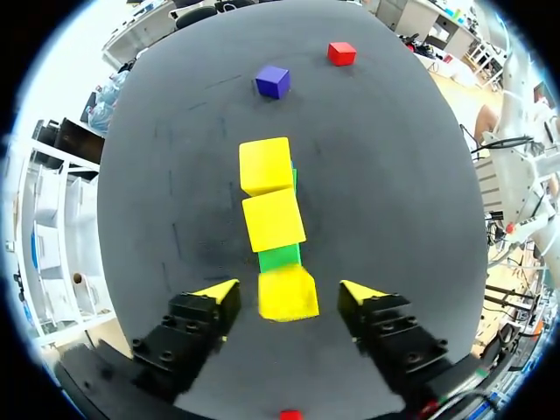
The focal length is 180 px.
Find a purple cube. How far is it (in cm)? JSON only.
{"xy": [273, 79], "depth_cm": 17.3}
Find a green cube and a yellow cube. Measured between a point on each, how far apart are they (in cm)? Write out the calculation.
Green cube: pixel (284, 255), depth ≈ 12.5 cm
Yellow cube: pixel (265, 162), depth ≈ 10.3 cm
Difference in the image plane ≈ 6.0 cm
Depth difference = 12.5 - 10.3 = 2.2 cm
Straight-line distance = √(difference in the image plane² + depth difference²) = √(6.0² + 2.2²) = 6.4 cm
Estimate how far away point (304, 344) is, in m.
0.174
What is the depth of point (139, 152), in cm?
20.8
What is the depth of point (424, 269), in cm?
17.4
